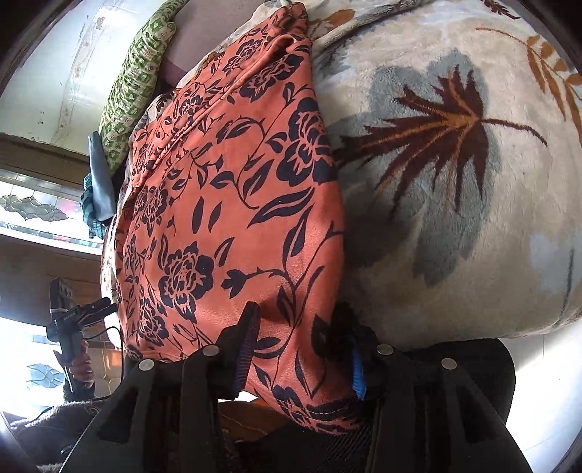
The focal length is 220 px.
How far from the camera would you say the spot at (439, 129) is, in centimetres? Estimated at 9.2 centimetres.
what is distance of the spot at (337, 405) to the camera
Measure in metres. The depth is 0.086 metres.
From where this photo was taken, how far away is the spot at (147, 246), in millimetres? The spot at (147, 246) sits about 242 millimetres away.
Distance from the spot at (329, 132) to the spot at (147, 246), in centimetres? 25.0 centimetres
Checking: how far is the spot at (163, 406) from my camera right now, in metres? 0.053 metres from the camera.
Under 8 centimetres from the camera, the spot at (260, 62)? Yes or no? no
